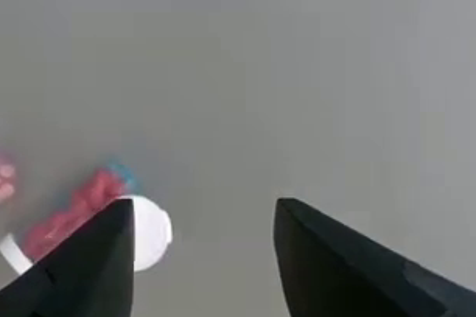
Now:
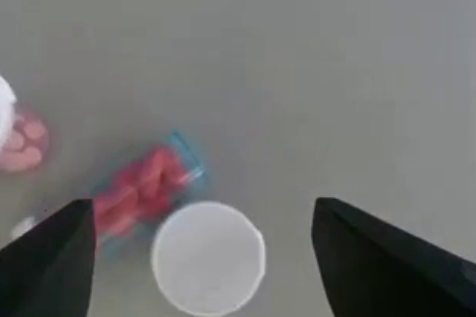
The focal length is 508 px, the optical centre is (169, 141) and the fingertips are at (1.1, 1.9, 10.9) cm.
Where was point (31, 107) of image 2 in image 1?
[3, 153]
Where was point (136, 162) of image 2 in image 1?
[86, 182]
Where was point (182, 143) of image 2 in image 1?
[118, 165]
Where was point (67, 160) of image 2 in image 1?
[33, 189]
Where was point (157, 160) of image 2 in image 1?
[100, 179]
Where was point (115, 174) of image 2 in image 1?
[72, 193]
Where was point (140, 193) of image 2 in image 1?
[90, 204]
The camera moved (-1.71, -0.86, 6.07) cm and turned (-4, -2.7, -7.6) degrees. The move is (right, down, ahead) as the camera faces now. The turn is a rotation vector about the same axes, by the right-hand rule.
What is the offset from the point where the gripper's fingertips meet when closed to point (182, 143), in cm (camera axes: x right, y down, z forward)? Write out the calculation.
In image 1: (118, 165)
Lens distortion: small
Without the rotation = (118, 165) rotated by (4, 2.7, 7.6) degrees = (142, 124)
Shift in x = 142 - 182 = -40 px
Pixels from centre = 142 - 169 = -27 px
Depth = (focal length × move right - pixels from centre × move ahead) / shift = (508 × (-1.71) - (-27) × 6.07) / (-40) = (-868.68 - (-163.89)) / (-40) = -704.79 / (-40) = 17.6 cm
Right of the camera = (x - centre x) × depth / focal length = (182 - 169) × 17.6 / 508 = 0.5 cm
Down from the camera = (y - centre y) × depth / focal length = (143 - 141) × 17.6 / 508 = 0.1 cm
Offset = (right, down, depth) - fingertips = (0.5, 0.1, 17.6) - (1.1, 1.9, 10.9) = (-0.6, -1.8, 6.7) cm
Would the fingertips close on that exact spot? no
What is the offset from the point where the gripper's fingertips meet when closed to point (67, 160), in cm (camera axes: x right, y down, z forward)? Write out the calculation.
In image 1: (33, 189)
Lens distortion: small
Without the rotation = (33, 189) rotated by (4, 2.7, 7.6) degrees = (56, 137)
Shift in y = 137 - 160 = -23 px
Pixels from centre = 137 - 141 = -4 px
Depth = (focal length × move down - pixels from centre × move ahead) / shift = (508 × (-0.86) - (-4) × 6.07) / (-23) = (-436.88 - (-24.28)) / (-23) = -412.6 / (-23) = 17.9 cm
Right of the camera = (x - centre x) × depth / focal length = (67 - 169) × 17.9 / 508 = -3.6 cm
Down from the camera = (y - centre y) × depth / focal length = (160 - 141) × 17.9 / 508 = 0.7 cm
Offset = (right, down, depth) - fingertips = (-3.6, 0.7, 17.9) - (1.1, 1.9, 10.9) = (-4.7, -1.2, 7.0) cm
Would the fingertips close on that exact spot? no
